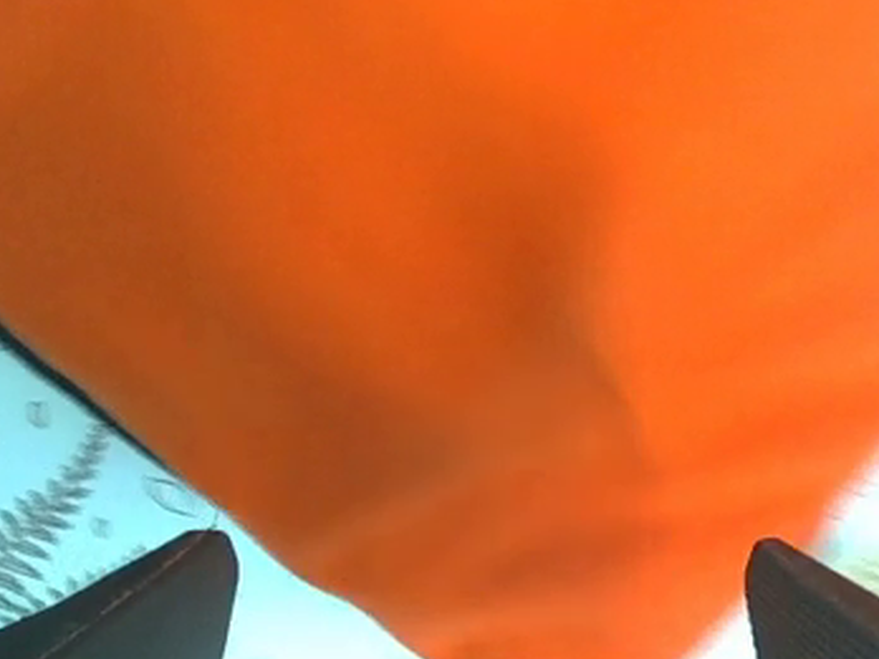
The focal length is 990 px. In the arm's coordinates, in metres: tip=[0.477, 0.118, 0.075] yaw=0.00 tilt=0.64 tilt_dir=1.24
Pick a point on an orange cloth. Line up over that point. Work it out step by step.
Orange cloth: at (514, 200)
Where the gripper would land: (432, 473)
Gap right in the picture ≈ 0.015 m
Gap up in the picture ≈ 0.051 m
Picture right, in the arm's axes = (cos(yaw), sin(yaw)) = (cos(0.00), sin(0.00)) = (1.000, 0.000)
Picture up, in the arm's axes = (-sin(yaw), cos(yaw)) = (0.000, 1.000)
Move = gap right × picture right + gap up × picture up = 0.015 × (1.000, 0.000) + 0.051 × (0.000, 1.000) = (0.015, 0.051) m
Goal = tip + move = (0.477, 0.118) + (0.015, 0.051) = (0.492, 0.169) m
Length of the move = √(0.015² + 0.051²) = 0.053 m
Lined up already (within 0.02 m)? 0.053 ≥ 0.02, so no
